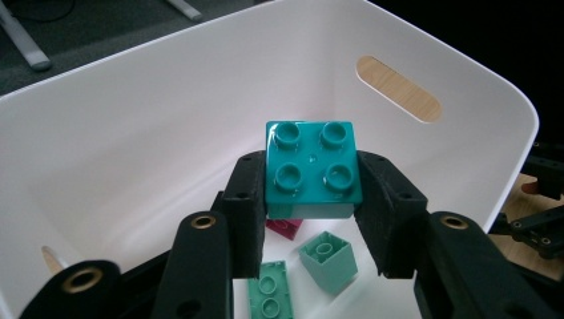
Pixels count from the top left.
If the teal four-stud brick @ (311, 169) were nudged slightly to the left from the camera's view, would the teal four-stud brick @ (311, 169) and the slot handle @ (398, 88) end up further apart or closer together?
further apart

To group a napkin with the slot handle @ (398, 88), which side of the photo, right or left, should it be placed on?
right

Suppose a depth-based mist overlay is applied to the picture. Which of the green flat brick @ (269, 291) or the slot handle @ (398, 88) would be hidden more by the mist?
the slot handle

